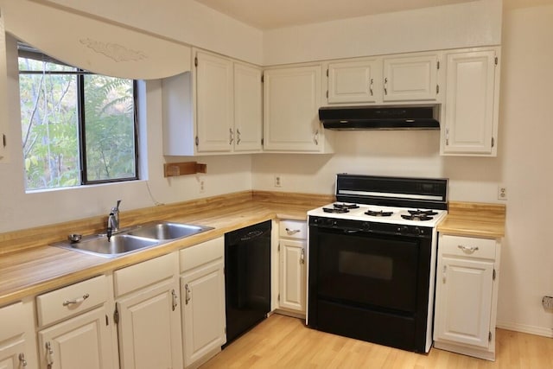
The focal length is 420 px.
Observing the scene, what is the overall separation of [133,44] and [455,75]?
86.6 inches

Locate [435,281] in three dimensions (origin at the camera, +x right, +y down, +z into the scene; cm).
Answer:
(108, 66, 287)

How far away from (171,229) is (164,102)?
93 cm

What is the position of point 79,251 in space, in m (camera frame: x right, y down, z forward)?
(-1.02, 0.35, 2.17)

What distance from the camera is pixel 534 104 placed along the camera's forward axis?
3092 mm

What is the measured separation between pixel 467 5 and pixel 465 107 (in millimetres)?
703

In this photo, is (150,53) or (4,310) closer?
(4,310)

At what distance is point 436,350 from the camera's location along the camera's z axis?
116 inches

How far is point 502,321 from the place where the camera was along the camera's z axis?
130 inches

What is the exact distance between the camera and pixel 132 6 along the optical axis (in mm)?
2449

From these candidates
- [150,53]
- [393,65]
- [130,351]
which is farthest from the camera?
[393,65]

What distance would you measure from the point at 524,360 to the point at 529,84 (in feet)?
6.40

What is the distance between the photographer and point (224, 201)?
3.71m

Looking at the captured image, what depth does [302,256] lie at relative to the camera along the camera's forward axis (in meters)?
3.30

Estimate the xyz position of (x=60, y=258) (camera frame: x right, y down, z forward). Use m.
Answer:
(-1.05, 0.36, 2.04)

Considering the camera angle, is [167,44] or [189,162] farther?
[189,162]

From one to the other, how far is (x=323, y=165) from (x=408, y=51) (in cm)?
120

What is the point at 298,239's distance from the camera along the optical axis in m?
3.31

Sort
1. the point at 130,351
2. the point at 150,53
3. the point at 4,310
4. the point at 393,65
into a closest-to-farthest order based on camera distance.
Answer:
the point at 4,310
the point at 130,351
the point at 150,53
the point at 393,65

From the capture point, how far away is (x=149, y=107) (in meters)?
2.98

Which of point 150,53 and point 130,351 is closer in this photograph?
point 130,351

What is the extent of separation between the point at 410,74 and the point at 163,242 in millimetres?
2140

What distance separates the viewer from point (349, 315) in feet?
10.2
